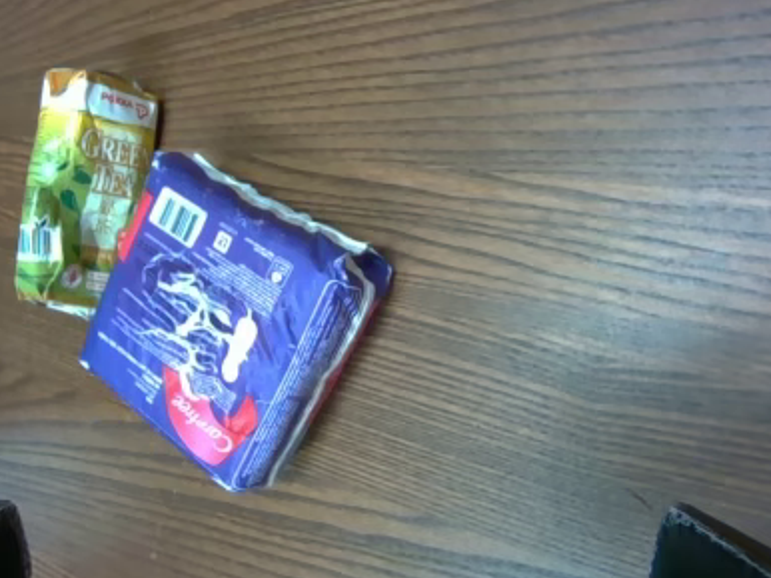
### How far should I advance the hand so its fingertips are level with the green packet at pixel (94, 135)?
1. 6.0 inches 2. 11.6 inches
2

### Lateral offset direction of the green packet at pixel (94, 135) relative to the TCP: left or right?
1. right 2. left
2

